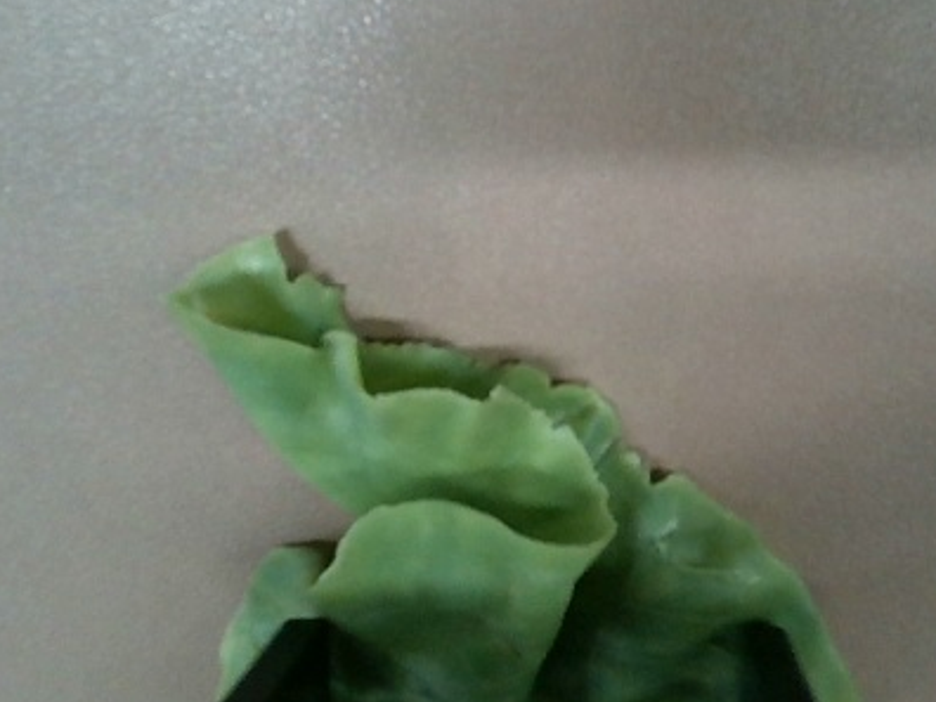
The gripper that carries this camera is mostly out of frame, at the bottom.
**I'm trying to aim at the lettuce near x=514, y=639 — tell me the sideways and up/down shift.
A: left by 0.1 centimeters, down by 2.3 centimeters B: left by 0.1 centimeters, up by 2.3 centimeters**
B

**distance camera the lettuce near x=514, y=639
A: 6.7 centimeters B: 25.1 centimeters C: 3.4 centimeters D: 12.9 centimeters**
D

